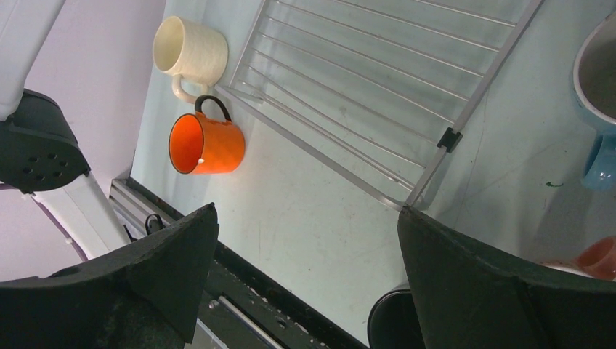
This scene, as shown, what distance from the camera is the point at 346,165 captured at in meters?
0.407

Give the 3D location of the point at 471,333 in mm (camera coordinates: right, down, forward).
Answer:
(42, 42, 82)

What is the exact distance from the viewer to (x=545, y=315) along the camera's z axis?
0.056 meters

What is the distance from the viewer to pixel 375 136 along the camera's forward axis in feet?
1.265

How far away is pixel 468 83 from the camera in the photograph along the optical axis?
328mm

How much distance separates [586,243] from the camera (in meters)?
0.271

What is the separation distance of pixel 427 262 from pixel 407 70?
0.305m

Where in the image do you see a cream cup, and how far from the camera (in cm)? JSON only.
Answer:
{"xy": [190, 49], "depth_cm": 48.4}

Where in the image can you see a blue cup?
(599,109)

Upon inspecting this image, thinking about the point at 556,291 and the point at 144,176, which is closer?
the point at 556,291

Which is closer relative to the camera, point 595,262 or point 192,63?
point 595,262

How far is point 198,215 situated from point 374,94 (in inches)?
12.32

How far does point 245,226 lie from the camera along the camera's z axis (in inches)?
20.00

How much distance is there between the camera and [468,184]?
325 mm

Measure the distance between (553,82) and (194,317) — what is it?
1.136ft

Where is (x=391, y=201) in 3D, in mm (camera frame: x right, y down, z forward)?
(71, 23, 277)

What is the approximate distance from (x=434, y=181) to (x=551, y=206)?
0.348 feet

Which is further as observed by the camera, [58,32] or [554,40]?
[58,32]

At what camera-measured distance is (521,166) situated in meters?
0.299
